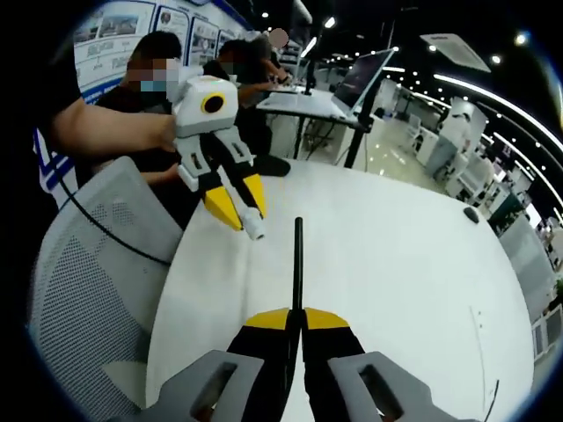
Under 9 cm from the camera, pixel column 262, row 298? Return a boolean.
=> false
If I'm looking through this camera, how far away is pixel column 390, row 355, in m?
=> 0.173 m
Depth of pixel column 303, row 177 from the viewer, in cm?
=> 44.9 cm
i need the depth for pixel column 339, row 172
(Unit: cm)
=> 50.0 cm
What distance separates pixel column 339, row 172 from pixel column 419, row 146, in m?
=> 4.174 m
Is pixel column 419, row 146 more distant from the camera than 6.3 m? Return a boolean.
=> false
